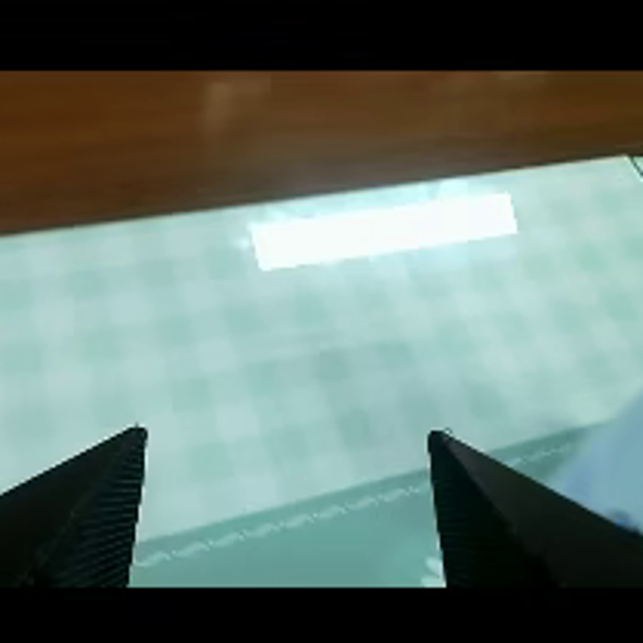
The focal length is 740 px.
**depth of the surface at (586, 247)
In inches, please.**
37.7 inches.

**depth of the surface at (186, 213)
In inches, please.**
33.9 inches.

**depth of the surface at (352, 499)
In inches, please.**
28.3 inches.

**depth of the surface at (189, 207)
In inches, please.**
34.0 inches.

